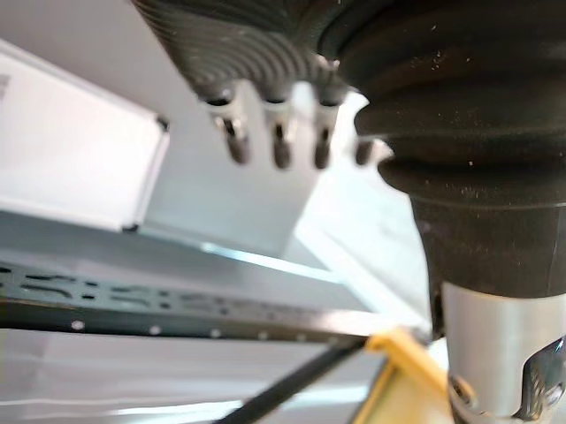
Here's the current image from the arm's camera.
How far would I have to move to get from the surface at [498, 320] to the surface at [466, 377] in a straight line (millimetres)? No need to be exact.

28 millimeters

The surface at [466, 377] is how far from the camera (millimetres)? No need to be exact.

91 millimeters

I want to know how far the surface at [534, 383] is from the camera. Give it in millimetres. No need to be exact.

78 millimeters

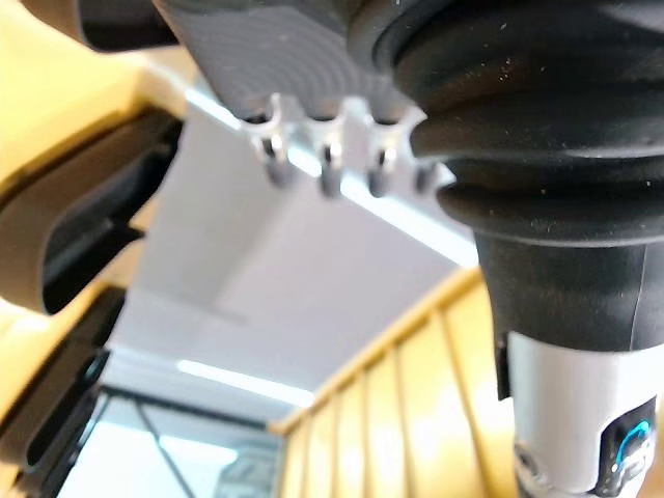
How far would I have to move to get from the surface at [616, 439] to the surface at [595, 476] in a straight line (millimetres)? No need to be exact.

10 millimeters

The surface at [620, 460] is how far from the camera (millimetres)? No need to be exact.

75 millimeters

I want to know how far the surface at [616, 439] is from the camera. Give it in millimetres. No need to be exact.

75 millimeters

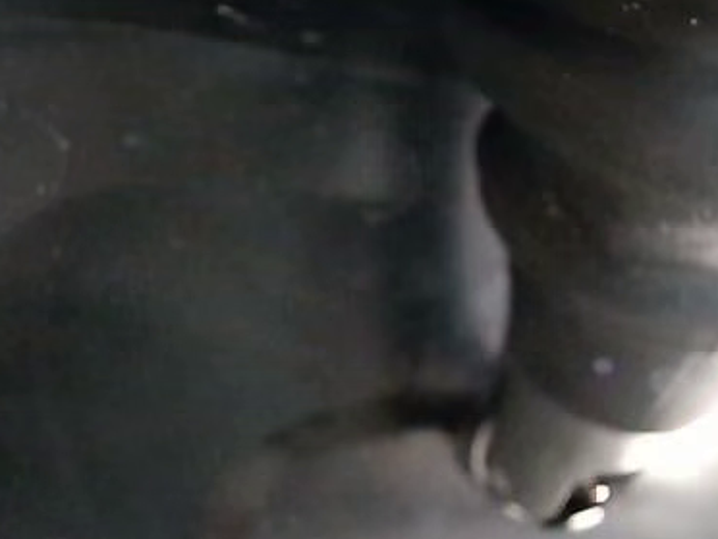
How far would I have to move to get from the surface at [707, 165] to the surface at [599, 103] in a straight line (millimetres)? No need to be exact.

12 millimeters

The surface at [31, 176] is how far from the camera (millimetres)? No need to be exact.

99 millimeters

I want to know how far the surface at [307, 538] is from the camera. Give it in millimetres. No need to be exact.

109 millimeters

